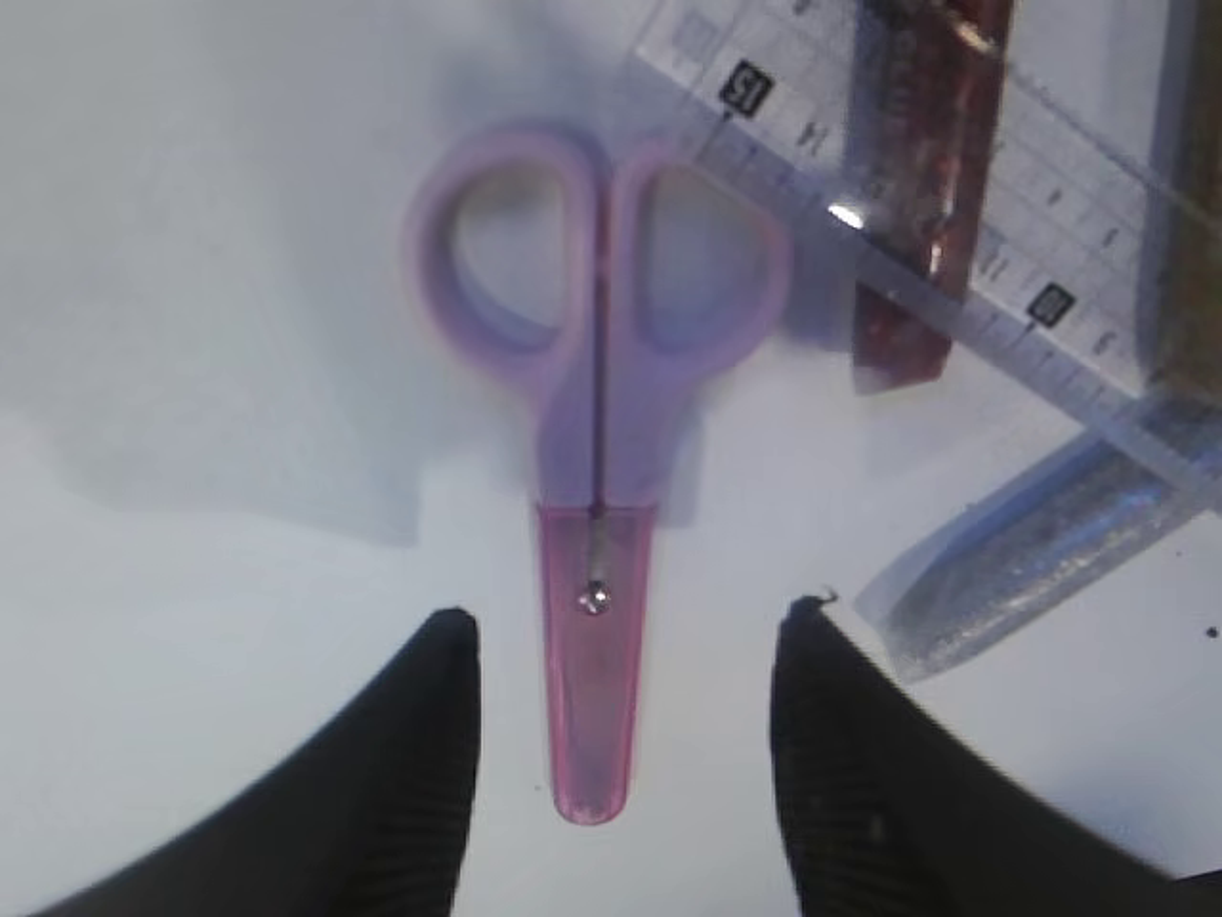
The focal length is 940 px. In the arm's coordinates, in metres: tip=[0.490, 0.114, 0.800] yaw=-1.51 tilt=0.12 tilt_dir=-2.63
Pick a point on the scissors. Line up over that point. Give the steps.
Scissors: at (594, 478)
Where the gripper would land: (618, 544)
Gap right in the picture ≈ -0.003 m
Gap up in the picture ≈ 0.011 m
Picture right, in the arm's axes = (cos(yaw), sin(yaw)) = (cos(-1.51), sin(-1.51)) = (0.061, -0.998)
Picture up, in the arm's axes = (-sin(yaw), cos(yaw)) = (0.998, 0.061)
Move = gap right × picture right + gap up × picture up = -0.003 × (0.061, -0.998) + 0.011 × (0.998, 0.061) = (0.011, 0.004) m
Target = tip + move = (0.490, 0.114) + (0.011, 0.004) = (0.501, 0.118) m
Distance to move = √(0.011² + 0.004²) = 0.012 m
Lined up already (within 0.02 m)? 0.012 < 0.02, so yes
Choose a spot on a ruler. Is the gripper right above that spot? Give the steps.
Ruler: at (915, 213)
Where the gripper would land: (618, 544)
Gap right in the picture ≈ 0.036 m
Gap up in the picture ≈ 0.053 m
Picture right, in the arm's axes = (cos(yaw), sin(yaw)) = (cos(-1.51), sin(-1.51)) = (0.061, -0.998)
Picture up, in the arm's axes = (-sin(yaw), cos(yaw)) = (0.998, 0.061)
Move = gap right × picture right + gap up × picture up = 0.036 × (0.061, -0.998) + 0.053 × (0.998, 0.061) = (0.055, -0.033) m
Target = tip + move = (0.490, 0.114) + (0.055, -0.033) = (0.545, 0.081) m
Distance to move = √(0.055² + (-0.033)²) = 0.064 m
Lined up (within 0.02 m)? 0.064 ≥ 0.02, so no
